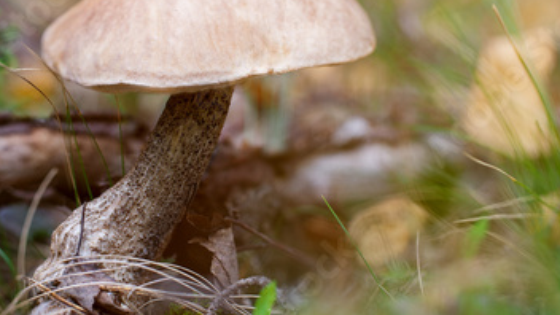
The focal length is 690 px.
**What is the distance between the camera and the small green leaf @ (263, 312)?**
About 162mm.

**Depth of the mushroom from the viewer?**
Around 160mm.

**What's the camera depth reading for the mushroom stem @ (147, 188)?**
It's roughly 193mm from the lens.

